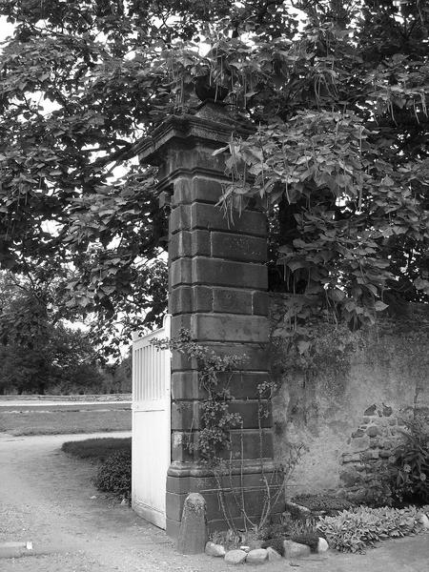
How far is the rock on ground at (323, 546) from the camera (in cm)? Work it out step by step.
Opposite edges: (320, 537), (320, 553)
Physical size ~ 16.2 cm
Size in pixels = 553 - 537 = 16 px
Focal length ~ 610 px
Depth = focal length * physical size / size in pixels = 610 * 16.2 / 16 = 617.6 cm
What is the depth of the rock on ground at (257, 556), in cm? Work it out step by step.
Opposite edges: (246, 556), (268, 556)
Physical size ~ 20.9 cm
Size in pixels = 268 - 246 = 22 px
Depth = focal length * physical size / size in pixels = 610 * 20.9 / 22 = 579.5 cm
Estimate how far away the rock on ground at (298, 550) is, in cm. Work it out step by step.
Opposite edges: (283, 549), (310, 549)
Physical size ~ 25.5 cm
Size in pixels = 310 - 283 = 27 px
Depth = focal length * physical size / size in pixels = 610 * 25.5 / 27 = 576.1 cm
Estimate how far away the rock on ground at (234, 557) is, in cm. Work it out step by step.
Opposite edges: (224, 557), (246, 557)
Physical size ~ 21.3 cm
Size in pixels = 246 - 224 = 22 px
Depth = focal length * physical size / size in pixels = 610 * 21.3 / 22 = 590.6 cm
